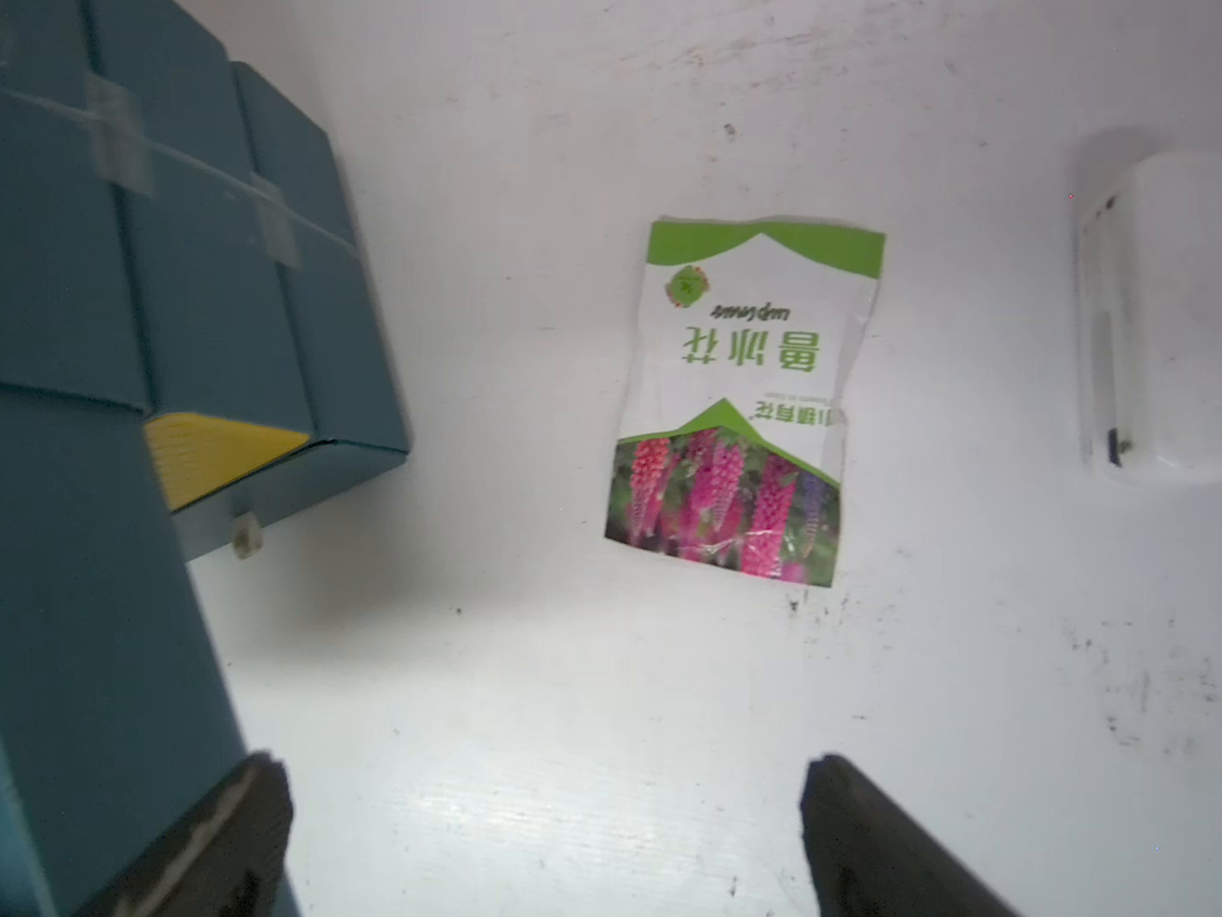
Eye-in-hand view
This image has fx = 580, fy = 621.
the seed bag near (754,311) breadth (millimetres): 91
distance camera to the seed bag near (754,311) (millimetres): 264
